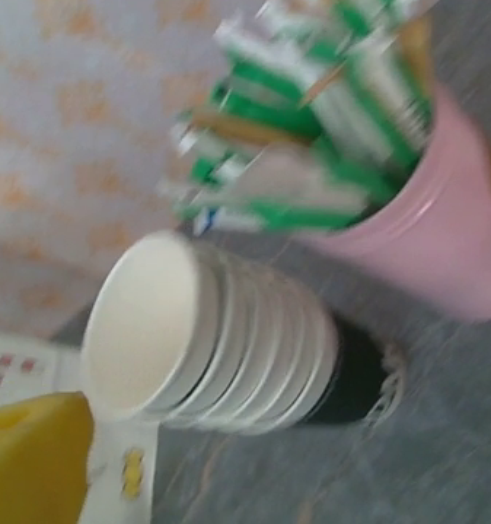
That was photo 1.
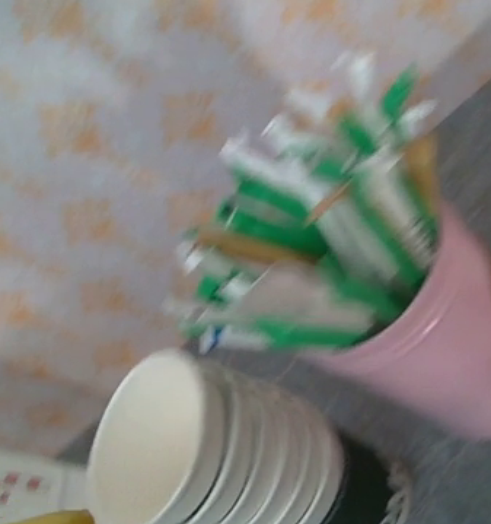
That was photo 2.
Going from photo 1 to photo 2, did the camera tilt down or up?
up
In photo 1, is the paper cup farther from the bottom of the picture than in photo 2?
yes
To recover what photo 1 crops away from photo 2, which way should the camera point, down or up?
up
